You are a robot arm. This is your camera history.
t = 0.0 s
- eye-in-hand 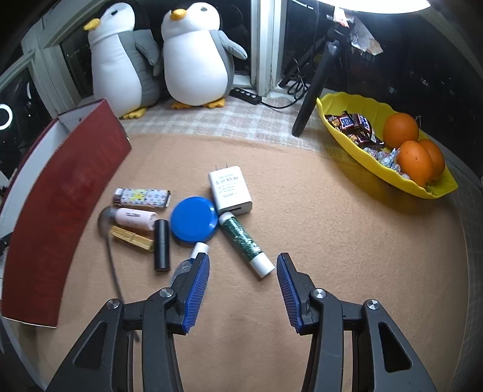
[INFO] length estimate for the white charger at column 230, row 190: 5.1 centimeters
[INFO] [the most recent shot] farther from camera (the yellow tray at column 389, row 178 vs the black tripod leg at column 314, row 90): the black tripod leg
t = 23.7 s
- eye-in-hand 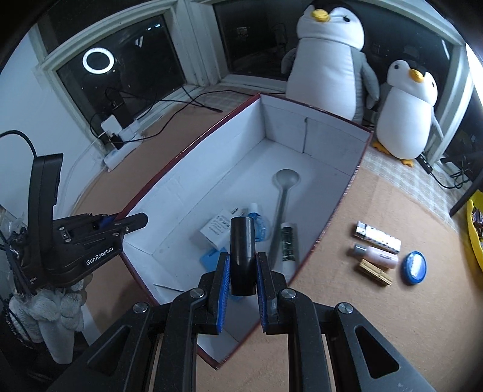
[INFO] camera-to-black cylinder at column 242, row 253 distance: 11.3 centimeters
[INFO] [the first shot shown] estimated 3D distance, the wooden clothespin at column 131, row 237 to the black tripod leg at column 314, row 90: 29.0 centimeters
